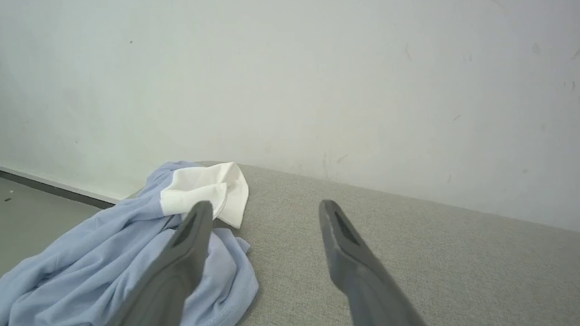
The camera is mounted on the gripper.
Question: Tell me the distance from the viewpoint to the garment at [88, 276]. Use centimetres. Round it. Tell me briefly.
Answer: The z-distance from the camera to the garment at [88, 276] is 21 cm.

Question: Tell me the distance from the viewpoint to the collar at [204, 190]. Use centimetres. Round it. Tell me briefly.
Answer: The z-distance from the camera to the collar at [204, 190] is 29 cm.

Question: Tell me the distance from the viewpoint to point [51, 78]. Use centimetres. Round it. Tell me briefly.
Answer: The z-distance from the camera to point [51, 78] is 86 cm.

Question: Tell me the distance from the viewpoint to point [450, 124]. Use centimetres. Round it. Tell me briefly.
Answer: The z-distance from the camera to point [450, 124] is 57 cm.

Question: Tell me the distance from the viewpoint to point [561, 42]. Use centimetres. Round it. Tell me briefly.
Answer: The z-distance from the camera to point [561, 42] is 47 cm.

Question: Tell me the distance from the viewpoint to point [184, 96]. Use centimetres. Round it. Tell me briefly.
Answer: The z-distance from the camera to point [184, 96] is 73 cm.

